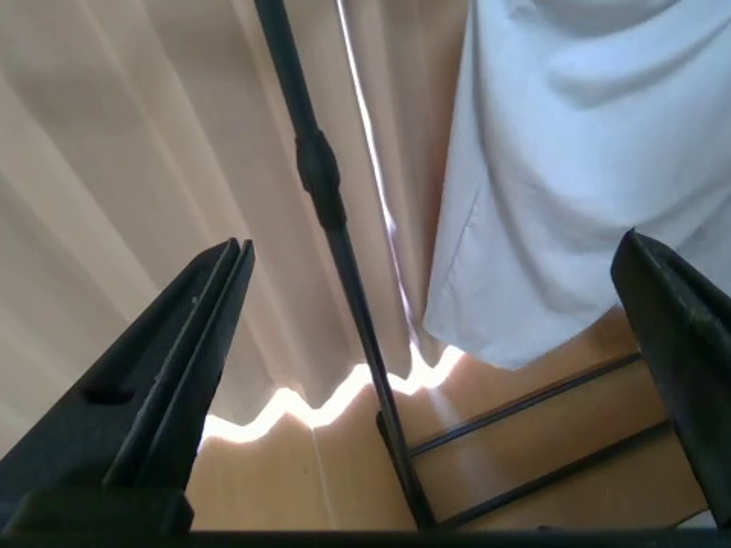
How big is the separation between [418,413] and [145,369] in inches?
39.84

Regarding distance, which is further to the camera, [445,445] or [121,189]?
[445,445]

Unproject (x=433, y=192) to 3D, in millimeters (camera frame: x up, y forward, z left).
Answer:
(136, 813, -111)

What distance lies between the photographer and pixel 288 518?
0.978 m

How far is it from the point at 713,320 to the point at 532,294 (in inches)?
24.85

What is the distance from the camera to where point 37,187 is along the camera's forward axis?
65.2 centimetres

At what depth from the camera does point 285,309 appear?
885 mm

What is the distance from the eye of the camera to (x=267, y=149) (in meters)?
0.707

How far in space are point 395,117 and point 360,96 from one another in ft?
0.187

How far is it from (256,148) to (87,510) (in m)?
0.661

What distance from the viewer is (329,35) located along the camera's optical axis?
59.7 cm

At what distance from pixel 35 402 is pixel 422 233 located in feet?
2.453

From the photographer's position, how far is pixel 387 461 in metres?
1.008

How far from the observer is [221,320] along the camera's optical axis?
0.416 ft

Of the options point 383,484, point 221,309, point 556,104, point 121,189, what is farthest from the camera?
point 383,484

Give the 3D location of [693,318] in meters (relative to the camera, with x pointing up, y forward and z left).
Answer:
(-0.011, 0.113, -0.078)

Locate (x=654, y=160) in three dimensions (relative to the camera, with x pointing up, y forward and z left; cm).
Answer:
(11.7, 49.0, -29.7)

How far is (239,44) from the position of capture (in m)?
0.609

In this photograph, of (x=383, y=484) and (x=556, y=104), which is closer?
(x=556, y=104)

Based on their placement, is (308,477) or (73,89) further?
(308,477)

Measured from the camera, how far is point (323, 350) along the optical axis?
102.0 centimetres

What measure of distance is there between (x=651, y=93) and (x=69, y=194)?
0.689 m

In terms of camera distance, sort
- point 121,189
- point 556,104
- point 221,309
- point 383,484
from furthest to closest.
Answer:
point 383,484 → point 121,189 → point 556,104 → point 221,309
